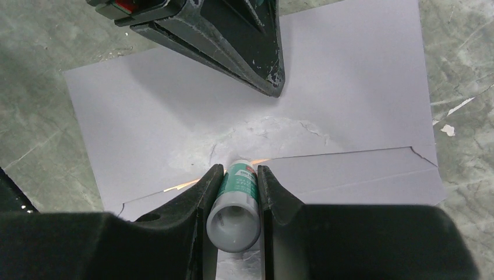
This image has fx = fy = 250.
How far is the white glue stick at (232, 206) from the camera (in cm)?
9.8
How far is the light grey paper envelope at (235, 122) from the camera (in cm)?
16.0
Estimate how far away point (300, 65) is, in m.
0.153
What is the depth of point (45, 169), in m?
0.174
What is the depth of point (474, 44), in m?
0.146
